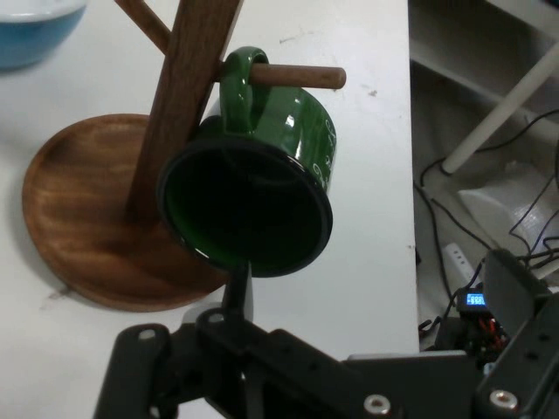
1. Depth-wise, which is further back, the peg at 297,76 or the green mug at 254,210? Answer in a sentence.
The green mug is further away.
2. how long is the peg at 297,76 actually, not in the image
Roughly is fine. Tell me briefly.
Probably 2 in.
